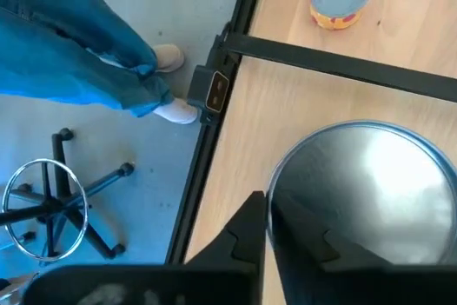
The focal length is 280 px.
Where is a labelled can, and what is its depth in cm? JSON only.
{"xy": [334, 13], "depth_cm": 29.9}
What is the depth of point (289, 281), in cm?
8.0
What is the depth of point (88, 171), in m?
1.342
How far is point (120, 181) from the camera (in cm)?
130.0
